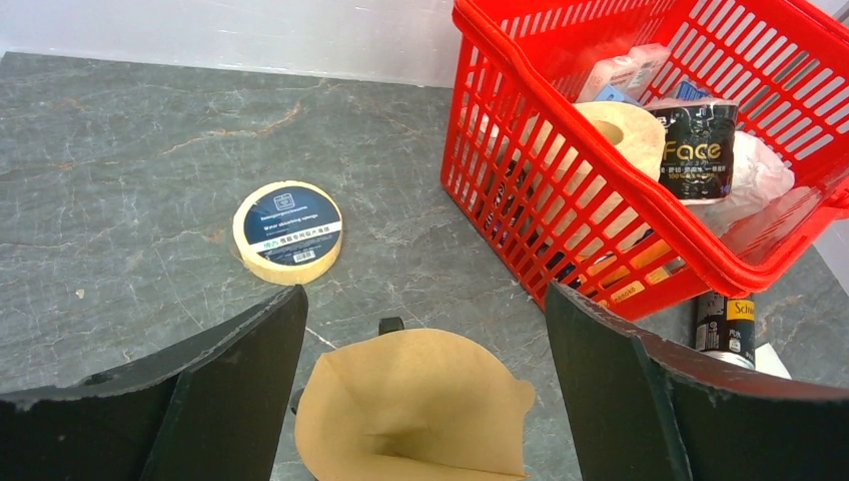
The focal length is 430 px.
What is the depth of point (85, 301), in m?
0.396
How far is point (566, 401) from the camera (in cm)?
12.8
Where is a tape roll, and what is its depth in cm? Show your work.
Location: (289, 230)
Endpoints: (232, 232), (341, 232)
Size in the image = 341 - 232 = 109 px
Physical size: about 10.5 cm
Distance = focal length * physical size / size in the image = 430 * 10.5 / 109 = 41.4 cm
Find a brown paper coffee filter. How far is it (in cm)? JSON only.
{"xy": [409, 402], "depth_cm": 26.4}
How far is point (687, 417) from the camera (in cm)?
6.9
